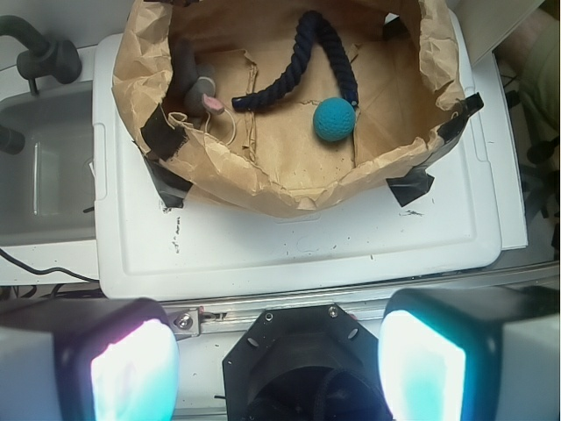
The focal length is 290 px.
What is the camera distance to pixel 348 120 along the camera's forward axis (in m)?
0.26

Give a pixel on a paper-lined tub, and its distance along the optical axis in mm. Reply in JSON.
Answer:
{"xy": [264, 188], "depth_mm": 161}

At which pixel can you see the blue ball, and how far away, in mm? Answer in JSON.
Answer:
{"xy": [335, 119], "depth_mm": 260}

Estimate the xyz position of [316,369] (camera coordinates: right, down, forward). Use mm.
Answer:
(36, 111, 204)

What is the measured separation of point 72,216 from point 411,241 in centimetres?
41.0

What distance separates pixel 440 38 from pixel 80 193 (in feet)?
1.37

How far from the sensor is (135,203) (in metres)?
0.29

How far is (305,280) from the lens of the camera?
281 mm

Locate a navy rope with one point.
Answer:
(298, 66)

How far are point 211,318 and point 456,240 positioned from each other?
256mm

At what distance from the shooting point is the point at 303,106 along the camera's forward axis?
0.983ft

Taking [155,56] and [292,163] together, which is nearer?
[155,56]

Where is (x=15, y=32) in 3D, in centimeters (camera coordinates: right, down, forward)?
(-24.3, -17.6, 24.3)

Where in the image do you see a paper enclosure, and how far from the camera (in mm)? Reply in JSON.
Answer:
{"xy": [289, 196], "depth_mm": 158}

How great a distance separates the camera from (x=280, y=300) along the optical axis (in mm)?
278

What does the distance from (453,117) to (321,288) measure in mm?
186

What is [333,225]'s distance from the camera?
11.28 inches

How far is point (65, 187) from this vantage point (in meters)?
0.37

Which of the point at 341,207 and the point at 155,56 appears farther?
the point at 341,207

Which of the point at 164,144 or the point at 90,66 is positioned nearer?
the point at 164,144

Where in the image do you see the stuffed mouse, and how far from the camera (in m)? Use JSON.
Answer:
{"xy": [195, 83], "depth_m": 0.268}

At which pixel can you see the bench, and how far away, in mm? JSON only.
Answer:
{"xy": [307, 241], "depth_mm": 286}

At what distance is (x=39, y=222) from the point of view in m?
0.36
